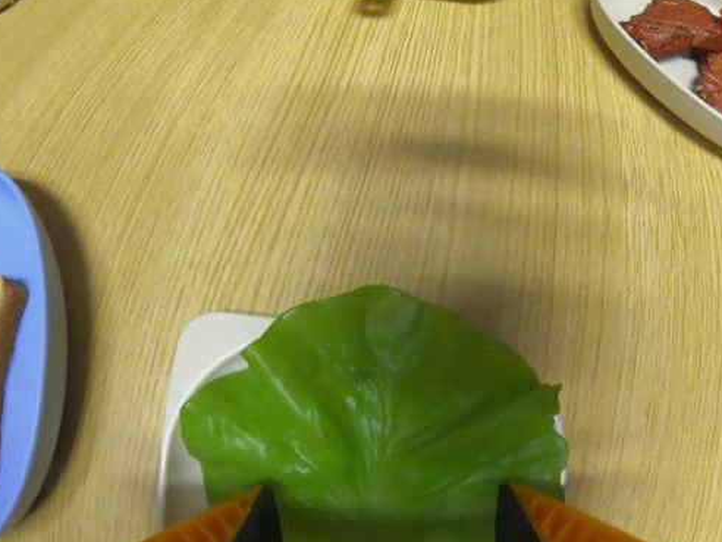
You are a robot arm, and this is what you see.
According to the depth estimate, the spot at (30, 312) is 17.9 centimeters from the camera.
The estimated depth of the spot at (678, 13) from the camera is 22.7 centimeters.
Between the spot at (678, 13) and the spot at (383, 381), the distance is 32.8 centimeters.
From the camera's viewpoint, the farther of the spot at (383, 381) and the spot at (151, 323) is the spot at (151, 323).
